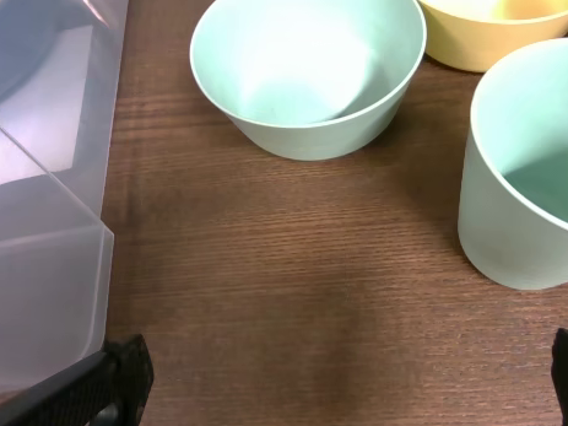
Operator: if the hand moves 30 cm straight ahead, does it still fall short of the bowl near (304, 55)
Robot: No
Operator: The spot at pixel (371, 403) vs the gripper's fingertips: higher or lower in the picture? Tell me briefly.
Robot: In the picture, the spot at pixel (371, 403) appears lower than the gripper's fingertips.
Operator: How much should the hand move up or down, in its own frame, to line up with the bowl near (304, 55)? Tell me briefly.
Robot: Go 5.5 cm up.
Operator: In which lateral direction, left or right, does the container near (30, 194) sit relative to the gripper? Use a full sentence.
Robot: To center on the container near (30, 194), the arm must translate left.
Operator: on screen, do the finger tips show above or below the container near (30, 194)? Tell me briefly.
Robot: The finger tips appear below the container near (30, 194) in the picture.
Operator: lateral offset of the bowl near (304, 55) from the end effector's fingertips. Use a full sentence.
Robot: Taken left-right from the claw, the bowl near (304, 55) is located 2.4 cm left.
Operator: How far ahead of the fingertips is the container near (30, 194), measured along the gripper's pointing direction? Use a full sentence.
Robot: To be level with the container near (30, 194), the gripper must still advance 8.0 cm.
